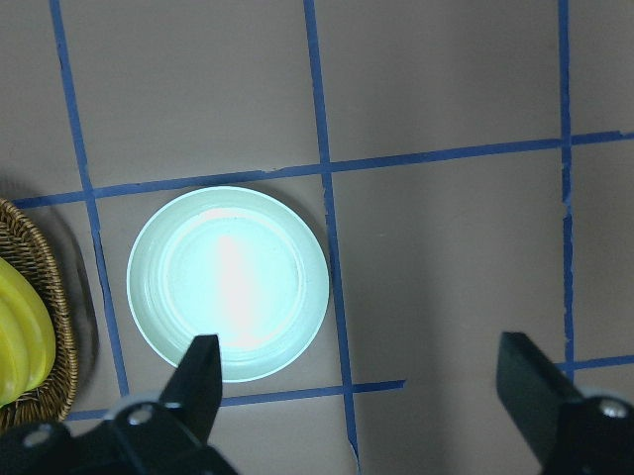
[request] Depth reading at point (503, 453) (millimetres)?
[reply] Maybe 513 mm.
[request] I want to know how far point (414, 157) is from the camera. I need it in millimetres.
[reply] 459 mm or so.
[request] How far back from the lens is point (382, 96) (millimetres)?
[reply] Looks like 449 mm.
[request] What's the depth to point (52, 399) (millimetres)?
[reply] Its depth is about 471 mm.
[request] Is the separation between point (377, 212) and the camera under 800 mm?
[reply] yes
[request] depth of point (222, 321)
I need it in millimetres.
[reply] Somewhere near 478 mm.
